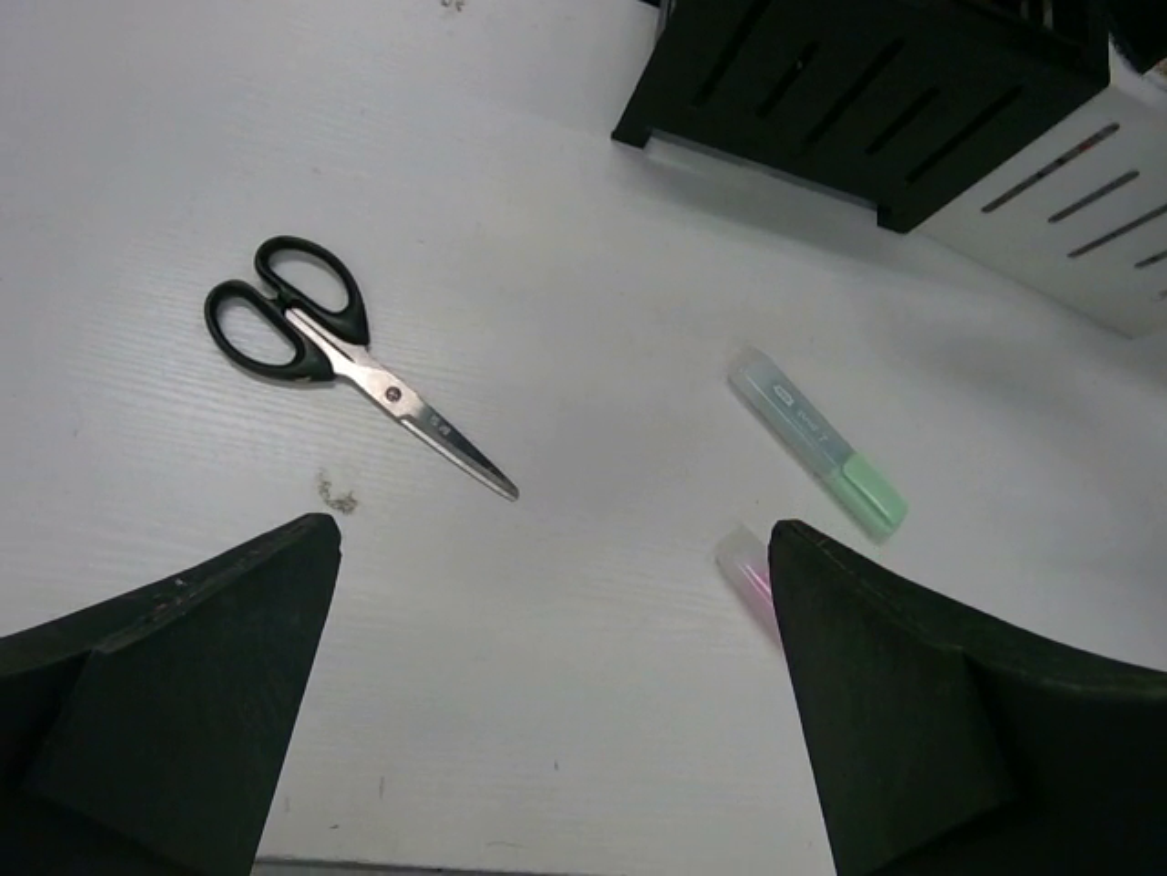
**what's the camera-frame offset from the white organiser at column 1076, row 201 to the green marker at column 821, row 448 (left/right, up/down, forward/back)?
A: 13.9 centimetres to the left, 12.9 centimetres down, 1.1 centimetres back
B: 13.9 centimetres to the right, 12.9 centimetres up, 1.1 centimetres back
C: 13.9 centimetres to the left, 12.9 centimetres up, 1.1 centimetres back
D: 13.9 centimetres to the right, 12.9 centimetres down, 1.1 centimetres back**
A

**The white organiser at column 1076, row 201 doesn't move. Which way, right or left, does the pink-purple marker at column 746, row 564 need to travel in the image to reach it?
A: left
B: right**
B

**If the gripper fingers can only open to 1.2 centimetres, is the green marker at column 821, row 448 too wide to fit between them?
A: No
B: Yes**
B

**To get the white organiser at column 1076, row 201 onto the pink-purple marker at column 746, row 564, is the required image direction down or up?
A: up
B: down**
B

